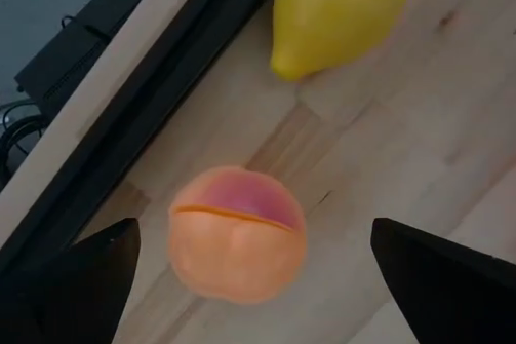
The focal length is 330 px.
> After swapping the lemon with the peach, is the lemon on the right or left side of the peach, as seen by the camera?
Left
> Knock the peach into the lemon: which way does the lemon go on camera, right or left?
Right
